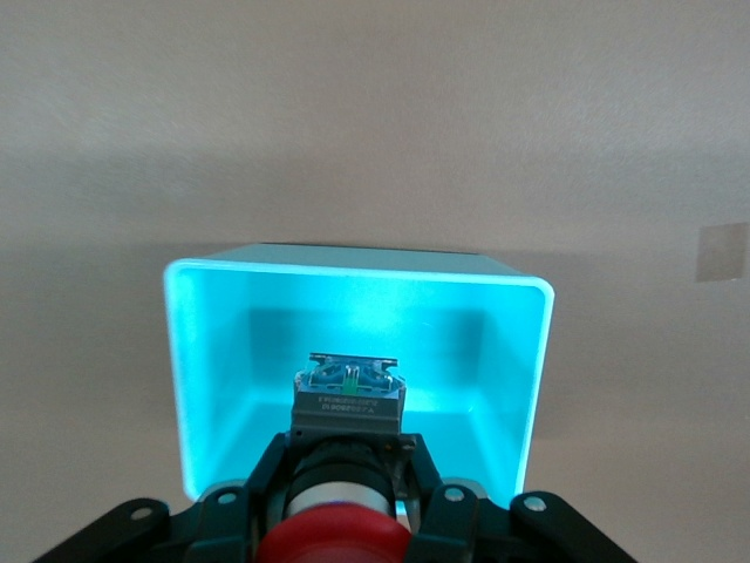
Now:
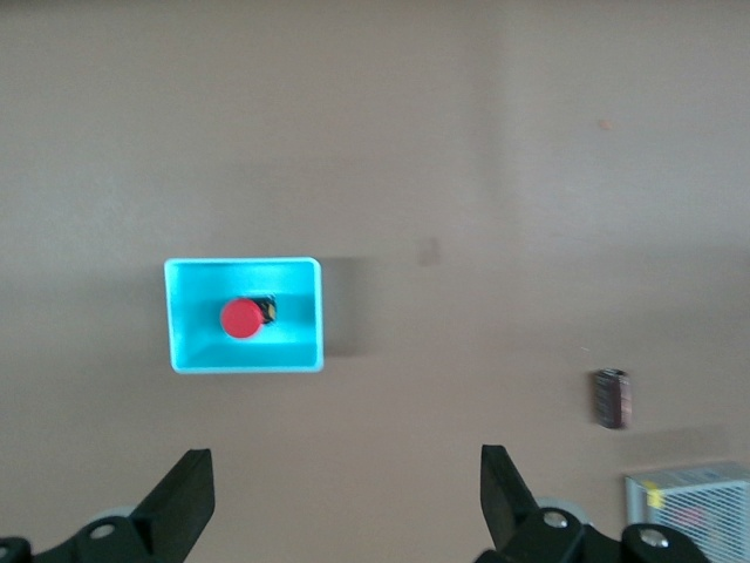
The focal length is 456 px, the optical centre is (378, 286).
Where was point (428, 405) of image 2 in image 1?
[651, 526]
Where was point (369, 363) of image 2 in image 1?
[558, 451]
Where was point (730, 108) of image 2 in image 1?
out of view
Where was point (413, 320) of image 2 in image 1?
[657, 383]
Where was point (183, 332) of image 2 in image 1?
[205, 408]
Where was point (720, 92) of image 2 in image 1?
out of view
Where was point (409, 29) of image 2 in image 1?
out of view
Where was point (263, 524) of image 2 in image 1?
out of view
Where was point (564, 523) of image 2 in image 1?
on the gripper
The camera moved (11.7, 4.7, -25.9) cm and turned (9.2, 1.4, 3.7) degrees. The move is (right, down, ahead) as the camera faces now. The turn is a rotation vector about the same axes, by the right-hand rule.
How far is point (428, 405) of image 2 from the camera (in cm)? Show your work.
In image 1: (651, 526)
Lens distortion: small
With the camera's turn undone = (651, 526) rotated by (-9.2, -1.4, -3.7) degrees = (682, 604)
Disparity in x = 682 − 428 = 254 px
Pixels from centre = 682 − 378 = 304 px
Depth = (focal length × move right − pixels from centre × move ahead) / disparity = (456 × 11.7 − 304 × (-25.9)) / 254 = (5335.2 − (-7873.6)) / 254 = 13208.8 / 254 = 52.0 cm
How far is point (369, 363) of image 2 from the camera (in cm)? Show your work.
In image 1: (558, 451)
Lens distortion: small
With the camera's turn undone = (558, 451) rotated by (-9.2, -1.4, -3.7) degrees = (571, 525)
Disparity in x = 571 − 369 = 202 px
Pixels from centre = 571 − 378 = 193 px
Depth = (focal length × move right − pixels from centre × move ahead) / disparity = (456 × 11.7 − 193 × (-25.9)) / 202 = (5335.2 − (-4998.7)) / 202 = 10333.9 / 202 = 51.2 cm
